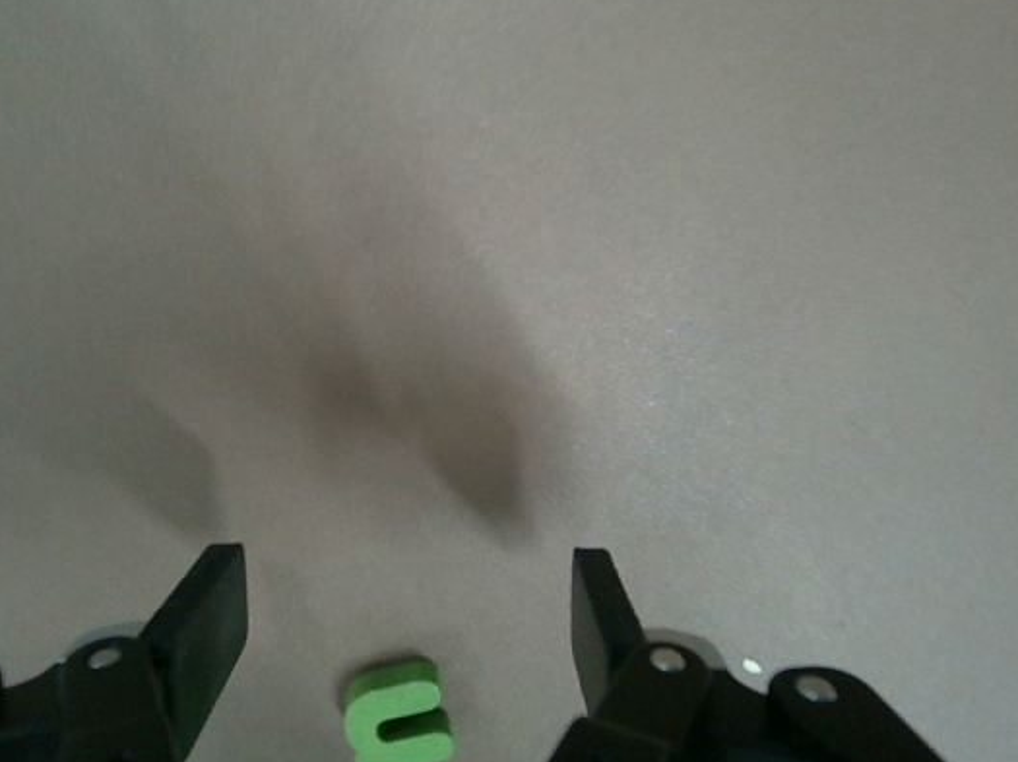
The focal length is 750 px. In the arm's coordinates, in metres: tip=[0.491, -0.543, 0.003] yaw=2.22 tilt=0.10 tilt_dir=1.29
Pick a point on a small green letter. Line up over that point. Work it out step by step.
Small green letter: pixel (398, 730)
Spot straight below the gripper: (406, 583)
Gap right in the picture ≈ -0.003 m
Gap up in the picture ≈ -0.037 m
Picture right, in the arm's axes = (cos(yaw), sin(yaw)) = (cos(2.22), sin(2.22)) = (-0.605, 0.797)
Picture up, in the arm's axes = (-sin(yaw), cos(yaw)) = (-0.797, -0.605)
Move = gap right · picture right + gap up · picture up = -0.003 · (-0.605, 0.797) + (-0.037) · (-0.797, -0.605) = (0.031, 0.020) m
Goal = tip + move = (0.491, -0.543) + (0.031, 0.020) = (0.522, -0.523) m
Length of the move = √(0.031² + 0.020²) = 0.037 m
Lined up before moving (within 0.02 m)? 0.037 ≥ 0.02, so no
